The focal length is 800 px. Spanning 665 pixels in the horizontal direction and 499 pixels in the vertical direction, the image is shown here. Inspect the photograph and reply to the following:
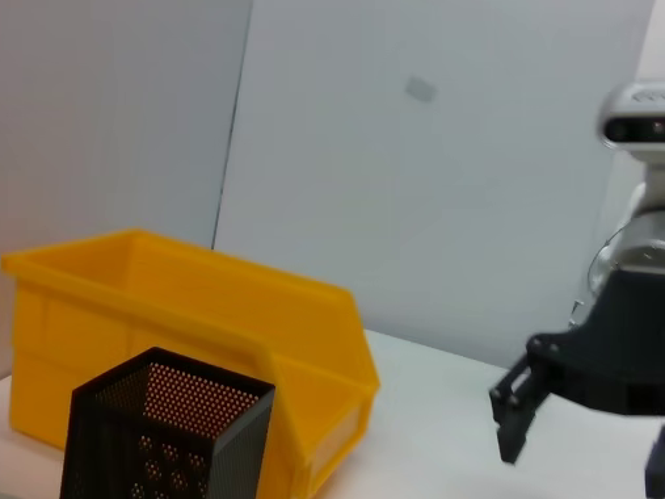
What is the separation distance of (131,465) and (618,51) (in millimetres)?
648

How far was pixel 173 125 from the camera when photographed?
76.2cm

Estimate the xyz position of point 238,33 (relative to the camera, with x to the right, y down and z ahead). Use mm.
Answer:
(-101, -231, 853)

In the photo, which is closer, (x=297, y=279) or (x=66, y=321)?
(x=66, y=321)

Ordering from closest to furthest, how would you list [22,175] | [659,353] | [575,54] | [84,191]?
[659,353]
[22,175]
[84,191]
[575,54]

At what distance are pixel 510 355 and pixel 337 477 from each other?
1.235 ft

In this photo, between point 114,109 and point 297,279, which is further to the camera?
point 114,109

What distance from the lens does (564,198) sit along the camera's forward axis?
0.83m

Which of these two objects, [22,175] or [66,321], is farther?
[22,175]

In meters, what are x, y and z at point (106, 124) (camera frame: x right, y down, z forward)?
(-0.185, -0.103, 0.651)

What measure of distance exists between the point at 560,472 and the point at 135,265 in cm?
36.2

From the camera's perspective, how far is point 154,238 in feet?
1.97

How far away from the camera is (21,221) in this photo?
574mm

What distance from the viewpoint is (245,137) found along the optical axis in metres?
0.89

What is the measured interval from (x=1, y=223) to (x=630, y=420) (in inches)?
22.58

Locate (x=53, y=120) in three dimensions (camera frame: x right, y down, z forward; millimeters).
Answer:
(-205, -95, 583)

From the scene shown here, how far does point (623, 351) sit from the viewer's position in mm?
448

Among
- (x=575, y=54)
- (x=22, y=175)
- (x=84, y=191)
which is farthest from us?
(x=575, y=54)

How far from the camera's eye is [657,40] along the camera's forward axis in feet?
7.99

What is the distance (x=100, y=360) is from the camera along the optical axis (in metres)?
0.48

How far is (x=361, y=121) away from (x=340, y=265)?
0.531 feet

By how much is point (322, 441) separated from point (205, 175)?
1.494 ft

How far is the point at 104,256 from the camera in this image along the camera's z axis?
1.885ft
